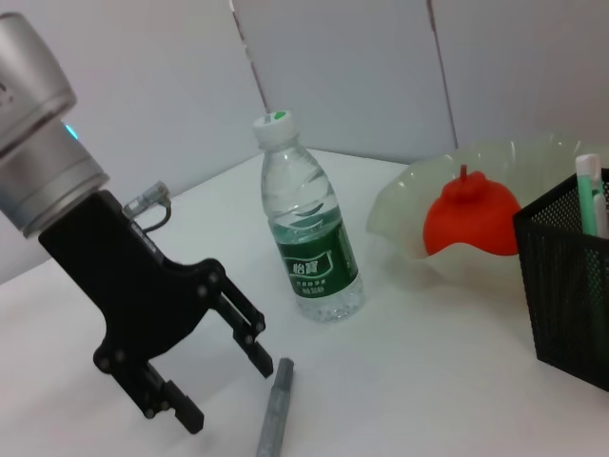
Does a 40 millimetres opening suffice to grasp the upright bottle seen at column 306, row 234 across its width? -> Nope
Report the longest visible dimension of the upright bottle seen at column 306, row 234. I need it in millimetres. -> Roughly 179 millimetres
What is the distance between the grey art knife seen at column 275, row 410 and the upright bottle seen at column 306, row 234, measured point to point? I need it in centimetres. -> Roughly 13.3 centimetres
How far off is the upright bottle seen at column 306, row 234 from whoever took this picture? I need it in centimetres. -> Roughly 45.2 centimetres
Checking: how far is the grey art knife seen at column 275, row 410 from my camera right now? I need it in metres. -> Roughly 0.403 metres
